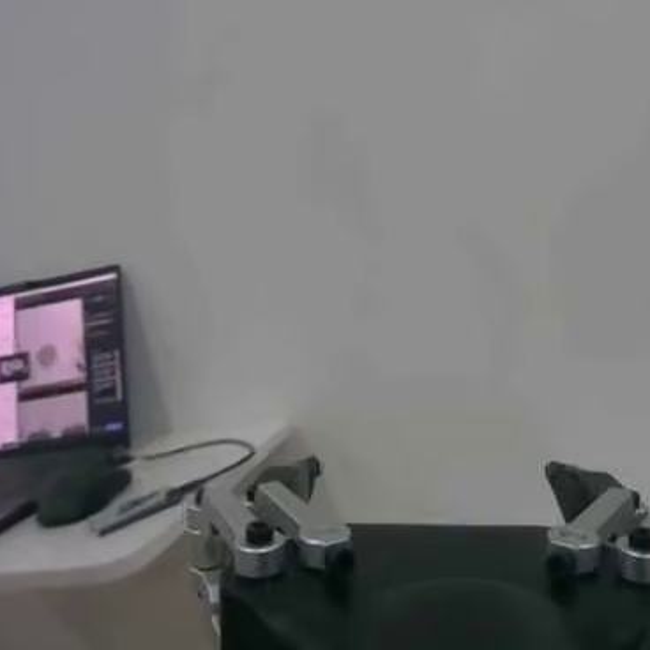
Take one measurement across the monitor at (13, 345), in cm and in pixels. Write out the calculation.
Real size: about 23.2 cm
Endpoints: (8, 288), (24, 445)
Apparent size = sqrt((24 - 8)^2 + (445 - 288)^2) = 158 px
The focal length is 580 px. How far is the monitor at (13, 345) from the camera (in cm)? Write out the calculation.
Distance from the camera = focal length * real size / apparent size = 580 * 23.2 / 158 = 85.2 cm
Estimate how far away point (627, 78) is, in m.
0.677
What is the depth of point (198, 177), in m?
0.797
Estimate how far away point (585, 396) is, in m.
0.718
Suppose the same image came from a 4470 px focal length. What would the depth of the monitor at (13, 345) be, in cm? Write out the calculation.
Distance from the camera = focal length * real size / apparent size = 4470 * 23.2 / 158 = 656.4 cm
